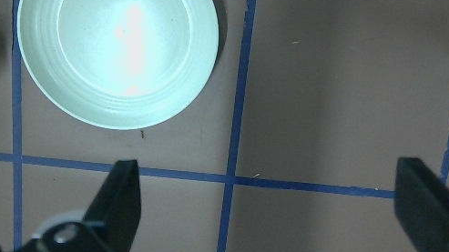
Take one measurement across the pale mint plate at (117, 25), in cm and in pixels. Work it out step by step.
Physical size ≈ 19.7 cm
Opposite edges: (17, 29), (218, 29)
Size in pixels = 218 - 17 = 201 px
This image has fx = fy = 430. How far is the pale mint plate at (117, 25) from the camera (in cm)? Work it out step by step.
Depth = focal length * physical size / size in pixels = 430 * 19.7 / 201 = 42.1 cm
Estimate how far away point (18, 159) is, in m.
0.477
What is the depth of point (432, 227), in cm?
11.8
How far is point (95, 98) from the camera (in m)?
0.449
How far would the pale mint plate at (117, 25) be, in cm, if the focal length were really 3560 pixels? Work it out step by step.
Depth = focal length * physical size / size in pixels = 3560 * 19.7 / 201 = 348.9 cm
